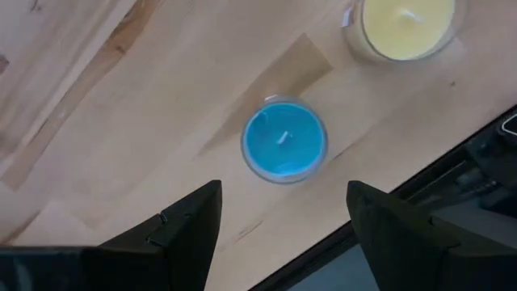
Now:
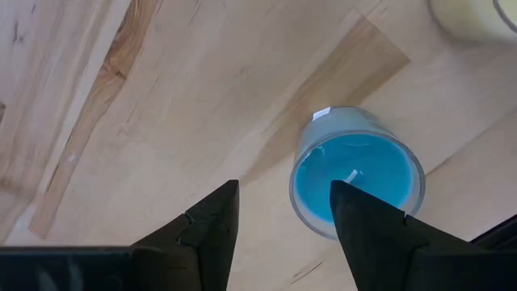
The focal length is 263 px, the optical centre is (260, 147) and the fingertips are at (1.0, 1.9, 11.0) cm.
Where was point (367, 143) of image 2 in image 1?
[296, 114]
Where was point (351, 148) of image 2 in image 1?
[286, 117]
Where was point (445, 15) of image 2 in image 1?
[352, 42]
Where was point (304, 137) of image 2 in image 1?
[255, 112]
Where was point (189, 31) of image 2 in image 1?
[181, 25]
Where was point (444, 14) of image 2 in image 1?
[351, 41]
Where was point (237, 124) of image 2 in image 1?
[207, 101]
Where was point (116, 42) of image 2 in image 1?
[122, 24]
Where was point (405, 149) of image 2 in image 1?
[320, 123]
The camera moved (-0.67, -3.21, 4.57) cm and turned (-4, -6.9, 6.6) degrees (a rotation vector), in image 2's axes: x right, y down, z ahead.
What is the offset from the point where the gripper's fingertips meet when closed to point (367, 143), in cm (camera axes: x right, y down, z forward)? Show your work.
In image 1: (296, 114)
Lens distortion: small
Corrected for the turn = (296, 114) rotated by (4, 6.9, -6.6) degrees = (324, 88)
Disparity in y = 88 - 143 = -55 px
Pixels from centre = 88 - 147 = -59 px
Depth = (focal length * move down - pixels from centre * move ahead) / disparity = (263 * (-3.21) - (-59) * 4.57) / (-55) = (-844.23 - (-269.63)) / (-55) = -574.6 / (-55) = 10.4 cm
Right of the camera = (x - centre x) * depth / focal length = (367 - 260) * 10.4 / 263 = 4.2 cm
Down from the camera = (y - centre y) * depth / focal length = (143 - 147) * 10.4 / 263 = -0.2 cm
Offset = (right, down, depth) - fingertips = (4.2, -0.2, 10.4) - (1.0, 1.9, 11.0) = (3.2, -2.1, -0.6) cm
If I closed now, would that point be between the fingertips? no
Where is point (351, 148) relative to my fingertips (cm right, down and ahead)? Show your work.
In image 1: (286, 117)
Lens distortion: small
Corrected for the turn = (286, 117) rotated by (4, 6.9, -6.6) degrees = (314, 93)
Disparity in y = 93 - 148 = -55 px
Pixels from centre = 93 - 147 = -54 px
Depth = (focal length * move down - pixels from centre * move ahead) / disparity = (263 * (-3.21) - (-54) * 4.57) / (-55) = (-844.23 - (-246.78)) / (-55) = -597.45 / (-55) = 10.9 cm
Right of the camera = (x - centre x) * depth / focal length = (351 - 260) * 10.9 / 263 = 3.8 cm
Down from the camera = (y - centre y) * depth / focal length = (148 - 147) * 10.9 / 263 = 0.0 cm
Offset = (right, down, depth) - fingertips = (3.8, 0.0, 10.9) - (1.0, 1.9, 11.0) = (2.8, -1.9, -0.1) cm
If I closed now, would that point be between the fingertips? maybe
